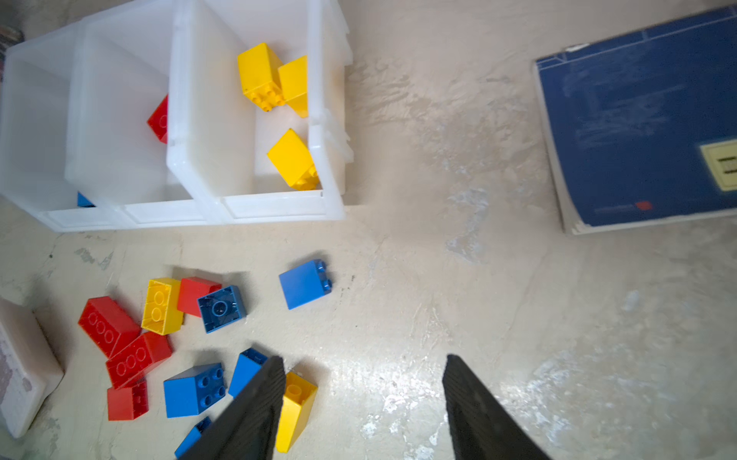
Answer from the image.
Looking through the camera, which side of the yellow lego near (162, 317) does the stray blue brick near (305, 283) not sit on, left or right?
left
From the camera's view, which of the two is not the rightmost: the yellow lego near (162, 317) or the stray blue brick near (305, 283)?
the yellow lego
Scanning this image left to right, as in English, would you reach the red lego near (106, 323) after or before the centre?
before
